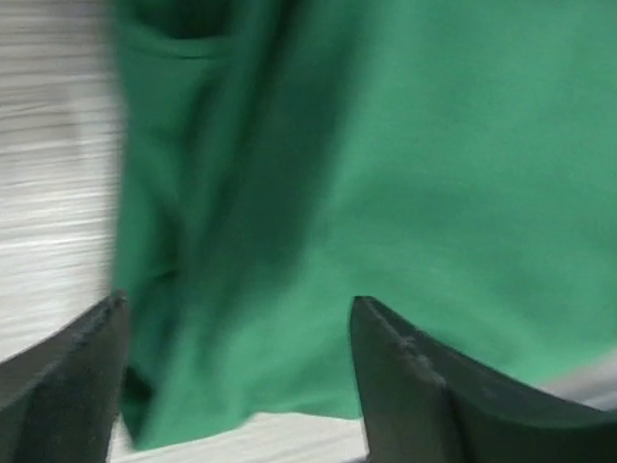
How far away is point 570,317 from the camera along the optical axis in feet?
0.842

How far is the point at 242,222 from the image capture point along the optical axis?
0.171m

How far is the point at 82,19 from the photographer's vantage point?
0.475ft

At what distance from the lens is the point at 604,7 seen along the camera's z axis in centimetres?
18.6

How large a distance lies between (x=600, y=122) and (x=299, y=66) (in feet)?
0.417

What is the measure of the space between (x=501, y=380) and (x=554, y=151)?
145 millimetres

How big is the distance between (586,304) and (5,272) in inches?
9.34

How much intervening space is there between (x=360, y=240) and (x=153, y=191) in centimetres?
6.8

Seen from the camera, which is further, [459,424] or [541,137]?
[541,137]

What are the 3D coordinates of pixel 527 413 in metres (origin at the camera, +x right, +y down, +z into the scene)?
(0.026, 0.022, 0.069)

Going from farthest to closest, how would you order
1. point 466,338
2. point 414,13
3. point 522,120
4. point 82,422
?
1. point 466,338
2. point 522,120
3. point 414,13
4. point 82,422

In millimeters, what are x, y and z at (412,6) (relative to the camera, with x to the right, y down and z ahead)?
(26, -58, 147)

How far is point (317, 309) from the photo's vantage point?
0.622 feet

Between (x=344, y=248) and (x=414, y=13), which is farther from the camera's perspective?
(x=344, y=248)

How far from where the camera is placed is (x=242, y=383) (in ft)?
0.651

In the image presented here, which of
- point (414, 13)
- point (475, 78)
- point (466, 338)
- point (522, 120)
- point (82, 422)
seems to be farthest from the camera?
point (466, 338)

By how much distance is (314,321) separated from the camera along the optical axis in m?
0.193

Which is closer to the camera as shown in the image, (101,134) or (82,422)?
(82,422)

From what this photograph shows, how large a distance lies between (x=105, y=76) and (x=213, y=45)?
0.037 metres

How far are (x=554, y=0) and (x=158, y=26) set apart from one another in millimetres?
116

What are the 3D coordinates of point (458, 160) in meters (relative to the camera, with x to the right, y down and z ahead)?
(0.048, -0.023, 0.189)

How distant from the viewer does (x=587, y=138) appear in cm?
21.7

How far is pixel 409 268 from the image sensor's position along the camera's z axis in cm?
19.9
